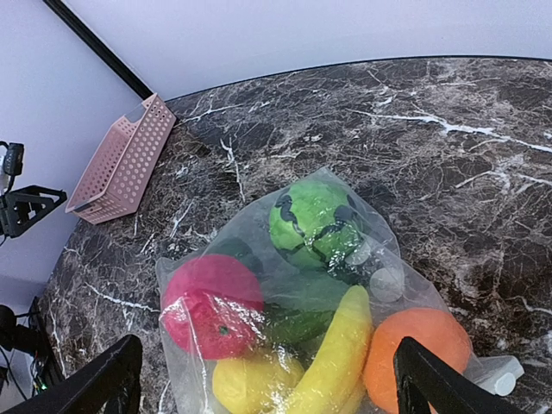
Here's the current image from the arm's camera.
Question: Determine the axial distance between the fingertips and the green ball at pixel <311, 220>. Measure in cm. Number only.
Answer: 13.1

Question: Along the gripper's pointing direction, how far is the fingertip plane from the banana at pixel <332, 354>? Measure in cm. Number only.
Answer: 4.9

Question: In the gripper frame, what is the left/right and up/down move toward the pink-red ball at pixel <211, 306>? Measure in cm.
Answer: 3.5 to the left and 4.2 down

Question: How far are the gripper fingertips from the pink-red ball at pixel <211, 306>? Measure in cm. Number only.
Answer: 8.6

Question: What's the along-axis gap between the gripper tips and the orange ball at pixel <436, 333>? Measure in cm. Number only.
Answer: 3.4

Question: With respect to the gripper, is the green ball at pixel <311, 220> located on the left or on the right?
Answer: right

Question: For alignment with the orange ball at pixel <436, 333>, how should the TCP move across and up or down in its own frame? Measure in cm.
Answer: 9.6 to the right and 3.8 down

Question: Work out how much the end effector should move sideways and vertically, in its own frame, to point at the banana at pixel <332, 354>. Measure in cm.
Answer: 4.0 to the right and 6.7 down

